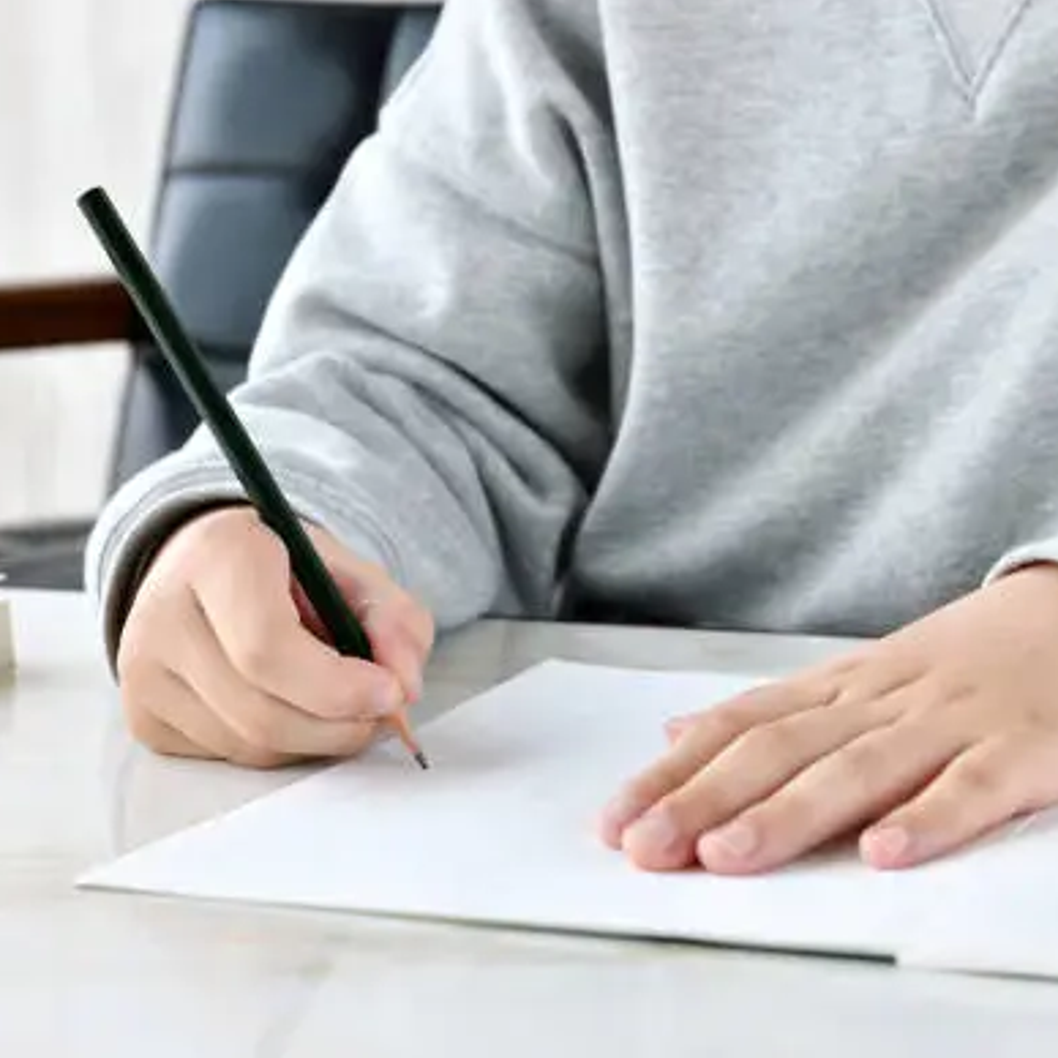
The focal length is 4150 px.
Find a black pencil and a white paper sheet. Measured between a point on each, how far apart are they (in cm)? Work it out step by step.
Black pencil: pixel (233, 434), depth: about 108.4 cm
White paper sheet: pixel (514, 835), depth: about 98.3 cm
Offset across the image: about 12.1 cm
Depth offset = 108.4 - 98.3 = 10.1 cm
Distance = sqrt(offset across the image^2 + depth offset^2) = sqrt(12.1^2 + 10.1^2) = 15.8 cm
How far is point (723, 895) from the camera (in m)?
0.93
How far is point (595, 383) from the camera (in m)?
1.52
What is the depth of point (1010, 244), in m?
1.42
